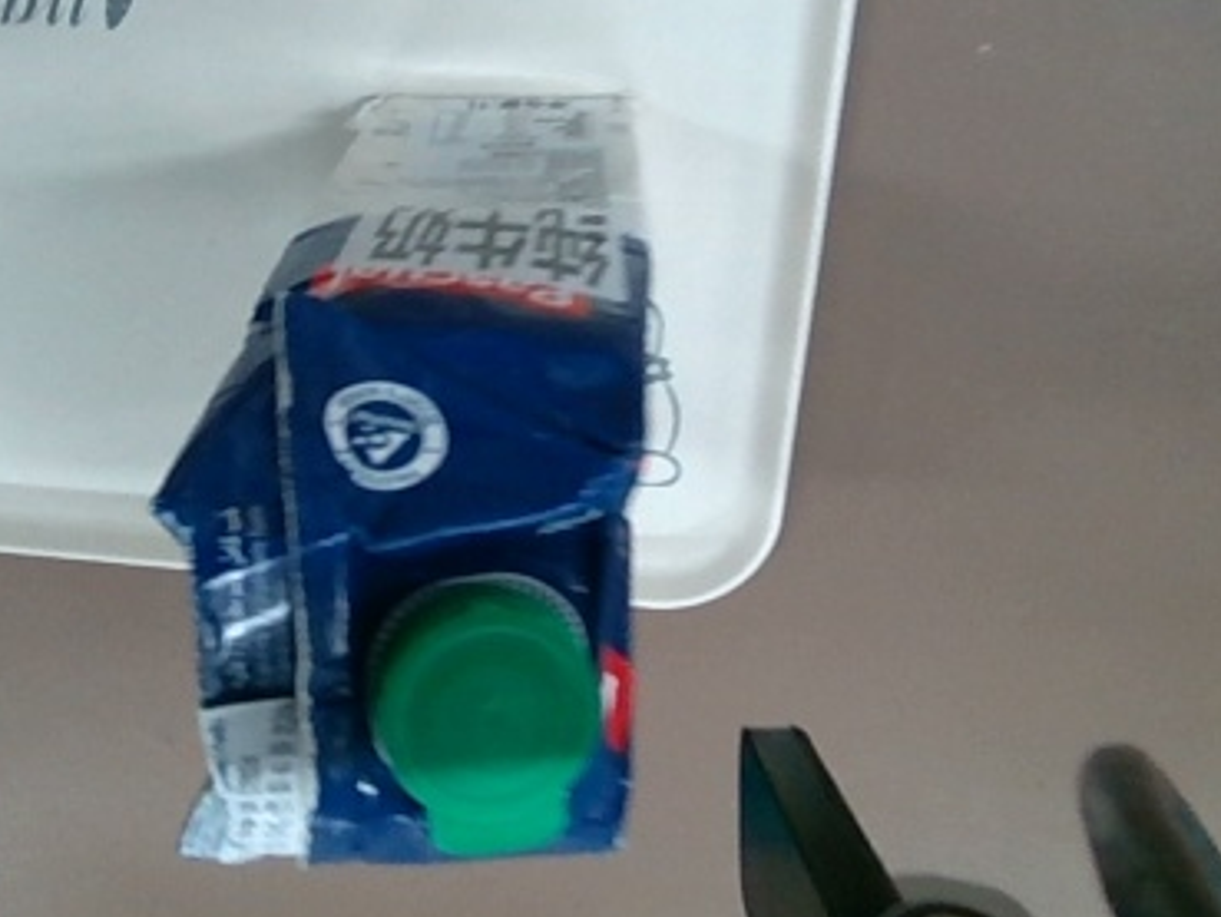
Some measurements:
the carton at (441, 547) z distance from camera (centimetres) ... 17
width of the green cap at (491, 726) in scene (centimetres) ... 3
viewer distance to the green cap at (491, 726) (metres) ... 0.17
